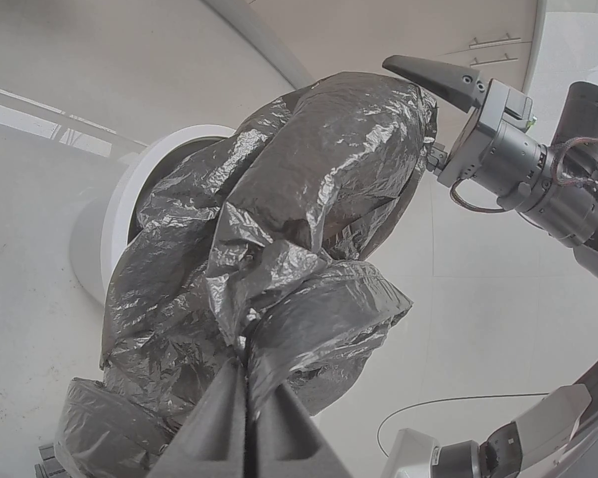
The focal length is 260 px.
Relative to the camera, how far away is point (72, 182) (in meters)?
0.265

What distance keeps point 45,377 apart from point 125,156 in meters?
0.361

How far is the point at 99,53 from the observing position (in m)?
0.275

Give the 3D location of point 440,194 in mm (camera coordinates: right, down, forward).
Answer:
(545, -165, 940)

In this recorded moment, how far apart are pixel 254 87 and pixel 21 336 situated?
0.762 meters

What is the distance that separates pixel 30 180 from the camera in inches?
8.32

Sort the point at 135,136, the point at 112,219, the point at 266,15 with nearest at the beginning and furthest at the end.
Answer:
1. the point at 112,219
2. the point at 135,136
3. the point at 266,15

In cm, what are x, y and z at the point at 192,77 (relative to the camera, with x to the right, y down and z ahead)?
(-21.4, -35.0, 45.6)

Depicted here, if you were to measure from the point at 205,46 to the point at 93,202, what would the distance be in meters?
0.457

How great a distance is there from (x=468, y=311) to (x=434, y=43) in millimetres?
839

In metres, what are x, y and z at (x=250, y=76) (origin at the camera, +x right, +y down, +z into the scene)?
(-0.120, -0.457, 0.631)

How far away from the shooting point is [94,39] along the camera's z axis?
0.262 metres

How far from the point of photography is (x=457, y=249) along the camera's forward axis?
89.0cm

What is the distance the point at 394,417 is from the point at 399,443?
11.2 centimetres

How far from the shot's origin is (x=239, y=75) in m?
0.589

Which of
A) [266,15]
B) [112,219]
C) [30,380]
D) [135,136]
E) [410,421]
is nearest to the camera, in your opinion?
[112,219]

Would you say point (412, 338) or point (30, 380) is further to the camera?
point (412, 338)

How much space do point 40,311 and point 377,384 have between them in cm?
107.4

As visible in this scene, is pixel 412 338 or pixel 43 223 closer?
pixel 43 223

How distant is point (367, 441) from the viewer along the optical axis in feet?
2.867

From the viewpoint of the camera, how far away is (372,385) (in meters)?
0.947

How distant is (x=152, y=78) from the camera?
0.371 meters

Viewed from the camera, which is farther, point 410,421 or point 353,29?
point 410,421
